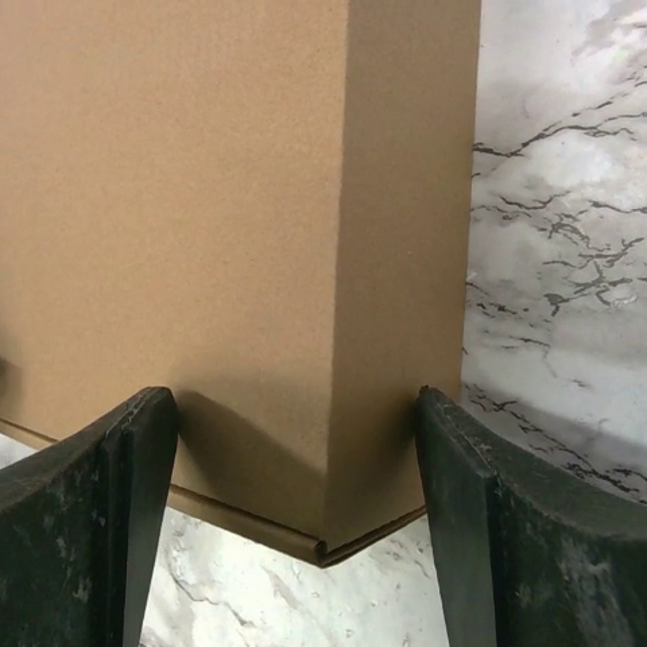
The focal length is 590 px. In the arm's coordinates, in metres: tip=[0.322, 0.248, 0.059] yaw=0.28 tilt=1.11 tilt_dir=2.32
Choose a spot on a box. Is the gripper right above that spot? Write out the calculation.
Box: pixel (224, 167)
Where the gripper would land: (293, 401)
Offset right in the image: about -0.004 m
Offset up in the image: about 0.056 m
Image right, in the arm's axes = (cos(yaw), sin(yaw)) = (cos(0.28), sin(0.28)) = (0.961, 0.276)
Image up, in the arm's axes = (-sin(yaw), cos(yaw)) = (-0.276, 0.961)
Move = offset right * image right + offset up * image up = -0.004 * (0.961, 0.276) + 0.056 * (-0.276, 0.961) = (-0.019, 0.053) m
Target = tip + move = (0.322, 0.248) + (-0.019, 0.053) = (0.303, 0.301) m
Distance to move = sqrt((-0.019)^2 + 0.053^2) = 0.056 m
Lined up (within 0.02 m)? 0.056 >= 0.02, so no
